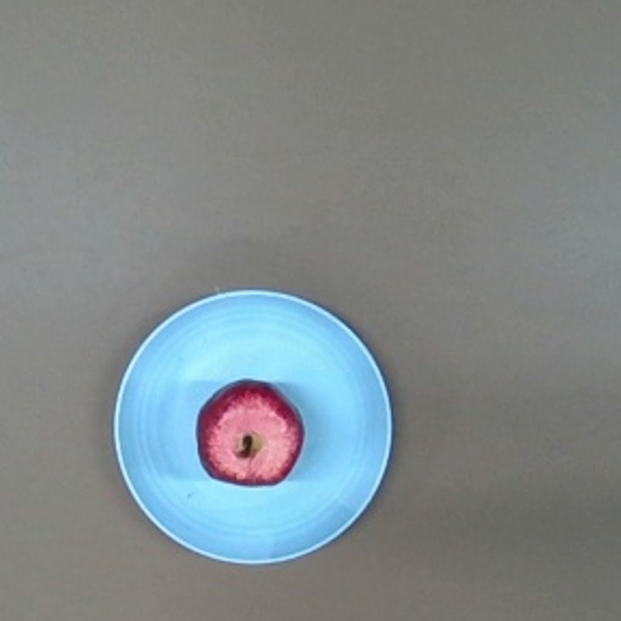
If a slot were cut just big enough for the blue plate located at (239, 336) to pass through lying flat, could the apple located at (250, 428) also pass through it?
yes
On a crowded shelf, which would be easier to squeeze into a gap, the apple or the blue plate located at (239, 336)?
the apple
